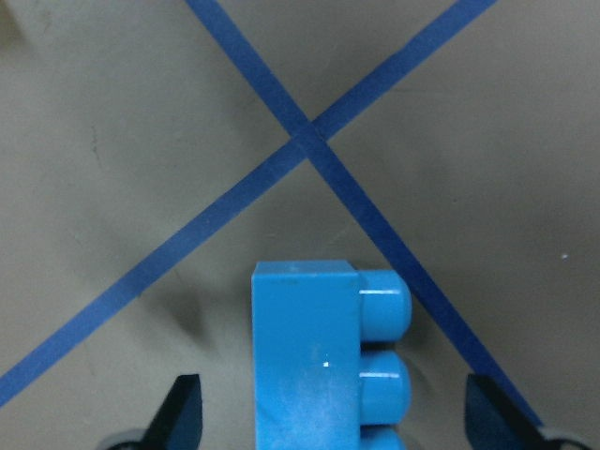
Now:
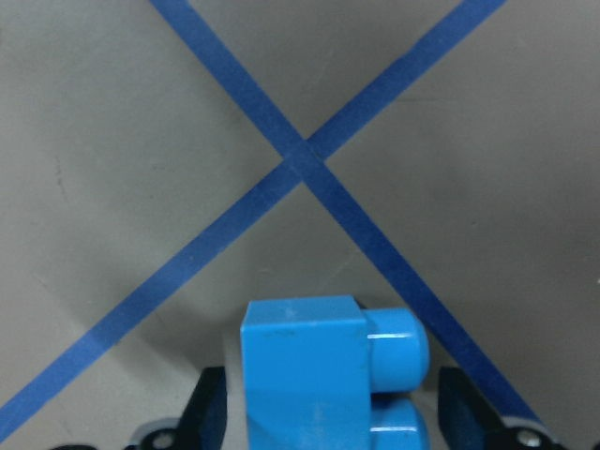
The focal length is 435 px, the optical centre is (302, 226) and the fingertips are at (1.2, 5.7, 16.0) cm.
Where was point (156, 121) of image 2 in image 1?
[181, 99]
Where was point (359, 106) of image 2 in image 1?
[358, 94]
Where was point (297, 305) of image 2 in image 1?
[299, 264]
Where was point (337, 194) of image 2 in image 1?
[337, 170]
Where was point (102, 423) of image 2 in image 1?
[123, 368]
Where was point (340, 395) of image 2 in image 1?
[334, 339]
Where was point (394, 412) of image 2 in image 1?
[380, 360]
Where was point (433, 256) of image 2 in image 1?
[419, 228]
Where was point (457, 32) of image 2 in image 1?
[445, 33]
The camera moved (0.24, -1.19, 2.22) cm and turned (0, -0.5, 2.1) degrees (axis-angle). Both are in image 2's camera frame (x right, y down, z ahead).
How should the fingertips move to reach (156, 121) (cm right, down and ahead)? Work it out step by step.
In image 1: (181, 99)
Lens distortion: small
With the camera's turn undone = (181, 99) rotated by (0, 0.5, -2.1) degrees = (181, 104)
Disparity in x = 181 - 156 = 25 px
Pixels from centre = 181 - 302 = -121 px
Depth = (focal length · move right - pixels from centre · move ahead) / disparity = (435 · 0.24 - (-121) · 2.22) / 25 = (104.4 - (-268.62)) / 25 = 373.02 / 25 = 14.9 cm
Right of the camera = (x - centre x) · depth / focal length = (156 - 302) · 14.9 / 435 = -5.0 cm
Down from the camera = (y - centre y) · depth / focal length = (121 - 226) · 14.9 / 435 = -3.6 cm
Offset = (right, down, depth) - fingertips = (-5.0, -3.6, 14.9) - (1.2, 5.7, 16.0) = (-6.2, -9.3, -1.1) cm
Between the fingers? no
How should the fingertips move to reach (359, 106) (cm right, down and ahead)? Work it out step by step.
In image 1: (358, 94)
Lens distortion: small
With the camera's turn undone = (358, 94) rotated by (0, 0.5, -2.1) degrees = (357, 92)
Disparity in y = 92 - 106 = -14 px
Pixels from centre = 92 - 226 = -134 px
Depth = (focal length · move down - pixels from centre · move ahead) / disparity = (435 · (-1.19) - (-134) · 2.22) / (-14) = (-517.65 - (-297.48)) / (-14) = -220.17 / (-14) = 15.7 cm
Right of the camera = (x - centre x) · depth / focal length = (359 - 302) · 15.7 / 435 = 2.1 cm
Down from the camera = (y - centre y) · depth / focal length = (106 - 226) · 15.7 / 435 = -4.3 cm
Offset = (right, down, depth) - fingertips = (2.1, -4.3, 15.7) - (1.2, 5.7, 16.0) = (0.9, -10.0, -0.3) cm
Between the fingers? no
